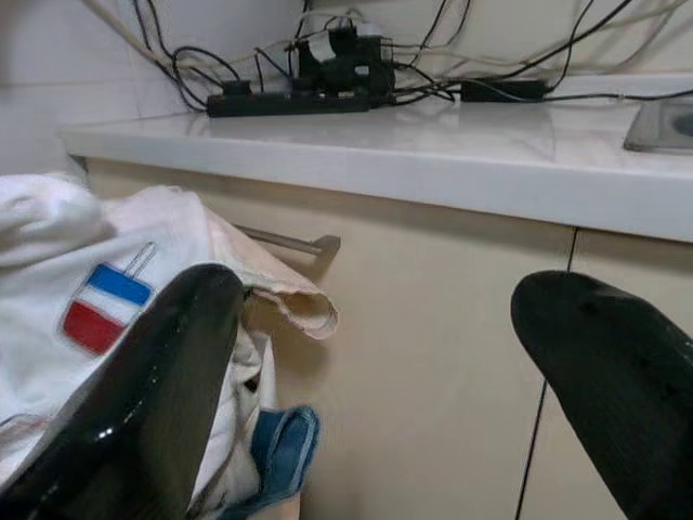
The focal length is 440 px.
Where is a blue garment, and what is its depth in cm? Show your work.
Location: (285, 438)
Edge pixels: (253, 459), (303, 479)
Size in pixels = sqrt((303 - 253)^2 + (479 - 459)^2) = 54 px
Actual size ≈ 3.1 cm
Depth = focal length * actual size / size in pixels = 440 * 3.1 / 54 = 25.3 cm
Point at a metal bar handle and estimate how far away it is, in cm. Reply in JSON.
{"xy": [328, 244], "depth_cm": 37.0}
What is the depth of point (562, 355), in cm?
8.5
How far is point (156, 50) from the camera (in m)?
0.659
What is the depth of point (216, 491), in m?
0.218
